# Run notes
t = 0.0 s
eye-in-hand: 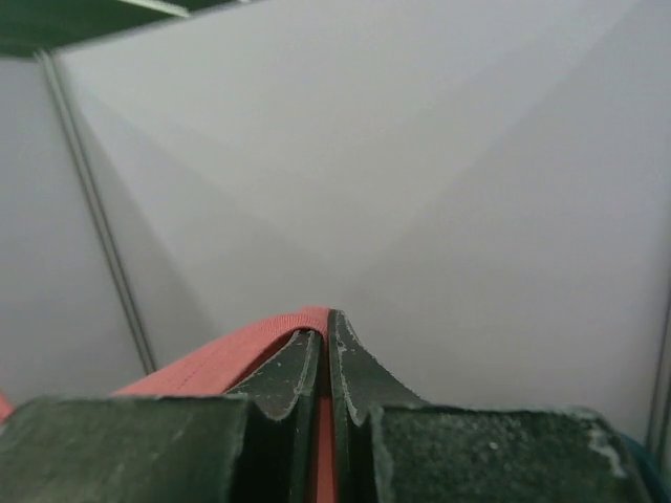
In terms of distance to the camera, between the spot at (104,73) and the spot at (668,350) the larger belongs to the spot at (104,73).
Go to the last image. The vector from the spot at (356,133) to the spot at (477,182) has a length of 234 millimeters.
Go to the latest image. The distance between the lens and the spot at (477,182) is 716 millimeters.
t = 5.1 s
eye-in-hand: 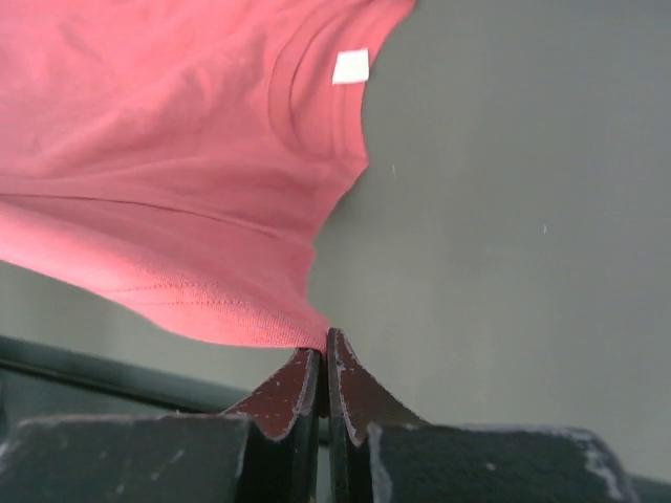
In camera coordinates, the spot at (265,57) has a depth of 354 millimeters.
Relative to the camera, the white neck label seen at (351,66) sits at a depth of 364 millimeters.
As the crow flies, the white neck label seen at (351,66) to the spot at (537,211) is 210 millimeters.
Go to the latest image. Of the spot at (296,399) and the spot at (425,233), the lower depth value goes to the spot at (296,399).
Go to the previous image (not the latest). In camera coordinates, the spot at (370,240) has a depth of 824 millimeters.
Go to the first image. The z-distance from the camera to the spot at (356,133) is 757 millimeters.
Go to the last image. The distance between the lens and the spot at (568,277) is 367 millimeters.
